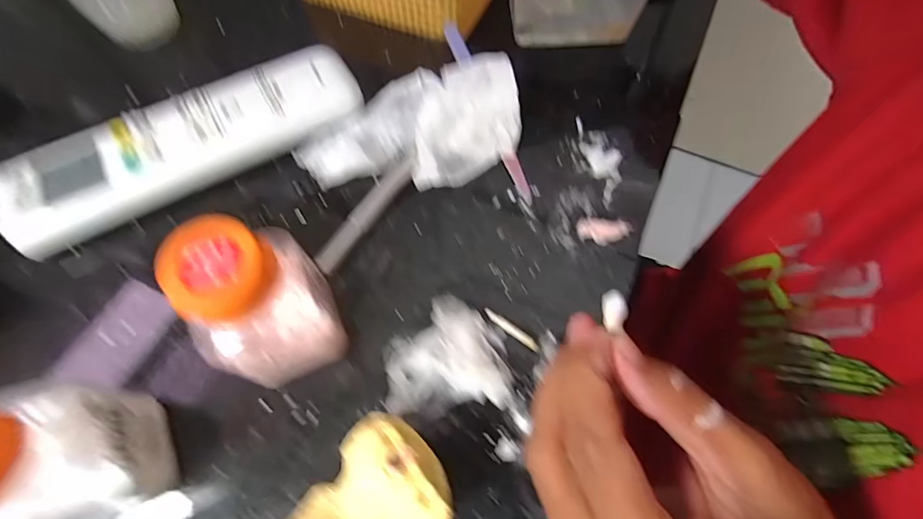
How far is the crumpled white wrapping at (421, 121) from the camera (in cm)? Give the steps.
Edge pixels: (296, 164), (519, 105)
Physical size ~ 12.7 cm
Apparent size = sqrt((519 - 296)**2 + (164 - 105)**2) = 231 px
Focal length ~ 410 px
Depth = focal length * physical size / apparent size = 410 * 12.7 / 231 = 22.5 cm
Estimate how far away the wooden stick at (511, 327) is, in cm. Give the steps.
Edge pixels: (483, 310), (539, 349)
Physical size ~ 3.1 cm
Apparent size = sqrt((539 - 483)**2 + (349 - 310)**2) = 68 px
Depth = focal length * physical size / apparent size = 410 * 3.1 / 68 = 18.7 cm
